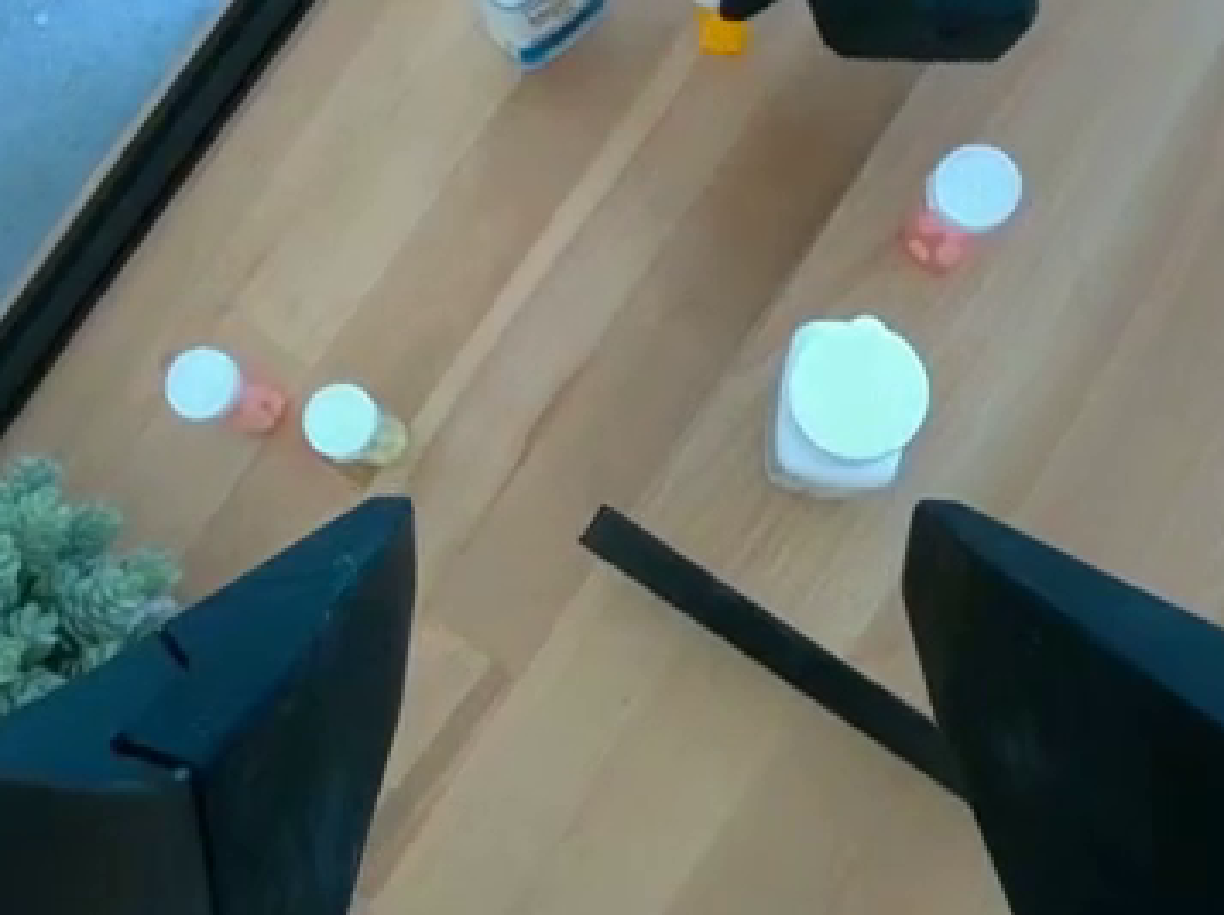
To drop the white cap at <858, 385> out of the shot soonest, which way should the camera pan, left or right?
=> left
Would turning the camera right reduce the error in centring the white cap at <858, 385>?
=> yes
